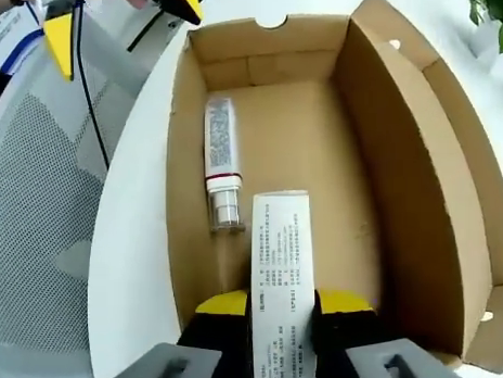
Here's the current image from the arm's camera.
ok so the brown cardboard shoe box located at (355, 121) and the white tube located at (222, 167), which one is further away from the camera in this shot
brown cardboard shoe box
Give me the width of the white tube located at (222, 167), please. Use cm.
2.7
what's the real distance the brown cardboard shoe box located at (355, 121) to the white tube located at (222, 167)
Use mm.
134
